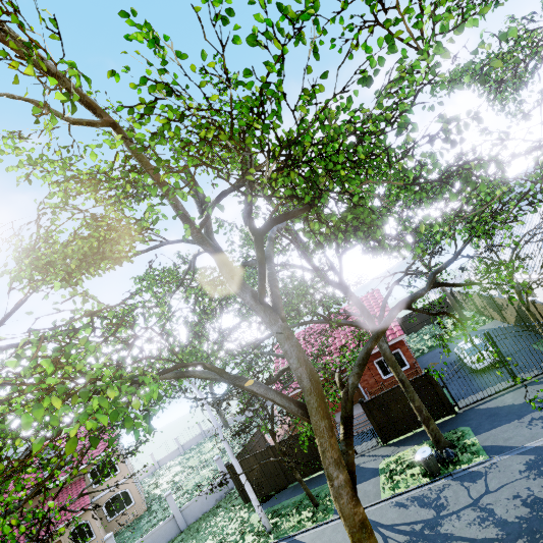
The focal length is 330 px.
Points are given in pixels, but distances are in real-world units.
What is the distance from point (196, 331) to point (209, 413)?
8300mm

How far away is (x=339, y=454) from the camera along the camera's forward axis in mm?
5662

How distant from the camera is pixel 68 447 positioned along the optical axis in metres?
2.54

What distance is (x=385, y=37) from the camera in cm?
344

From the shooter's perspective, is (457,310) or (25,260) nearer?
(25,260)

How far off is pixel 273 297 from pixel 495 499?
33.5ft

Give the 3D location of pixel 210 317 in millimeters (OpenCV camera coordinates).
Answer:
(-1659, 1293, 9037)

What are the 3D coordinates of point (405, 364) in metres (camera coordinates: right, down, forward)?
(9.23, 6.38, 21.54)

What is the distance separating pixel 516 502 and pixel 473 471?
232 cm

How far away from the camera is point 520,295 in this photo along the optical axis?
54.5ft

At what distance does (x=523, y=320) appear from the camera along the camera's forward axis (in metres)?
20.0

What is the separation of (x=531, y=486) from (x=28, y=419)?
13395 mm

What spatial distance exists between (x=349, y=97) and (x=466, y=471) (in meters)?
14.1

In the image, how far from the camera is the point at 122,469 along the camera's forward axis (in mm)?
28986

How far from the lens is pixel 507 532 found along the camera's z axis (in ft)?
27.9

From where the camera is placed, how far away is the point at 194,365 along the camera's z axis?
6.60 metres

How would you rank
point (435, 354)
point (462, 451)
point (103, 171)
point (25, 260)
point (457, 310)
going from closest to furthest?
point (25, 260)
point (103, 171)
point (462, 451)
point (435, 354)
point (457, 310)

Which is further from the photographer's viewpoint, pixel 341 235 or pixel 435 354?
pixel 435 354

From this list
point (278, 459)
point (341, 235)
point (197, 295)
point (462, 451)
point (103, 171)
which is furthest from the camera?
point (278, 459)

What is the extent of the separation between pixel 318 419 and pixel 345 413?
71 cm

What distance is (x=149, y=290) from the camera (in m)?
9.75

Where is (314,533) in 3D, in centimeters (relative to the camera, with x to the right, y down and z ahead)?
(184, 1111, 1321)

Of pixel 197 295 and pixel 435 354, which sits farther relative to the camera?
pixel 435 354
